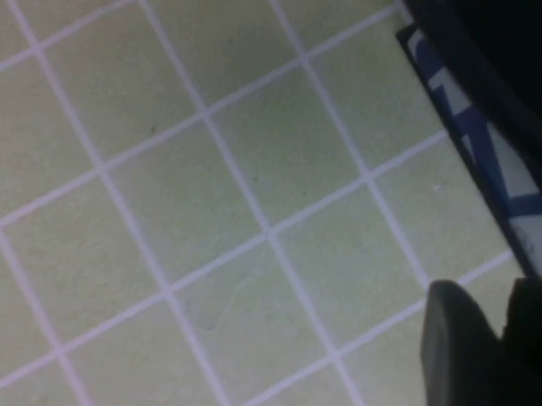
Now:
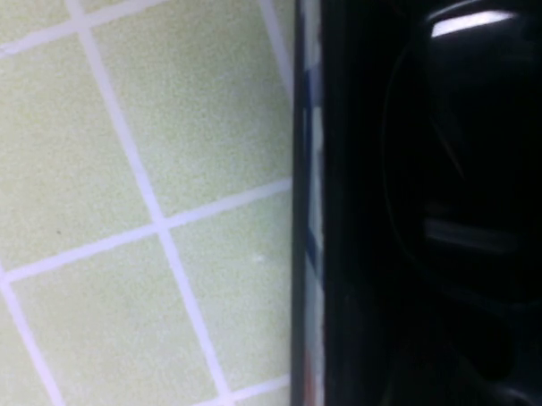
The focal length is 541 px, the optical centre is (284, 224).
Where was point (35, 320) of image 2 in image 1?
[294, 260]
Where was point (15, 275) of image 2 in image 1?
[277, 231]
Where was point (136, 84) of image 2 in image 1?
[337, 92]
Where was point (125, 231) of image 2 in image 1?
[344, 186]
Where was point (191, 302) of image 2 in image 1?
[395, 228]
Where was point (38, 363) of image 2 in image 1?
[299, 292]
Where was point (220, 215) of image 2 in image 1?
[403, 164]
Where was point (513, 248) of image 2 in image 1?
out of view
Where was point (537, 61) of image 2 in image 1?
out of view
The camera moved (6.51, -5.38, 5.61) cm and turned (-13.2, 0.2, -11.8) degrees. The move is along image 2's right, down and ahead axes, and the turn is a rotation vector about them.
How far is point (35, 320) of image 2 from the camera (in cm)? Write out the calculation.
Match in image 1: (294, 260)
Lens distortion: small
With the camera's turn undone = (294, 260) rotated by (13.2, -0.2, 11.8) degrees = (297, 137)
Disparity in x = 297 - 35 = 262 px
Pixels from centre = 297 - 284 = 13 px
Depth = (focal length * move right - pixels from centre * move ahead) / disparity = (541 * 6.51 - 13 * 5.61) / 262 = (3521.91 - 72.93) / 262 = 3448.98 / 262 = 13.2 cm
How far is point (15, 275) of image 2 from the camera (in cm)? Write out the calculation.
Match in image 1: (277, 231)
Lens distortion: small
With the camera's turn undone = (277, 231) rotated by (13.2, -0.2, 11.8) degrees = (287, 104)
Disparity in x = 287 - 15 = 272 px
Pixels from centre = 287 - 284 = 3 px
Depth = (focal length * move right - pixels from centre * move ahead) / disparity = (541 * 6.51 - 3 * 5.61) / 272 = (3521.91 - 16.83) / 272 = 3505.08 / 272 = 12.9 cm
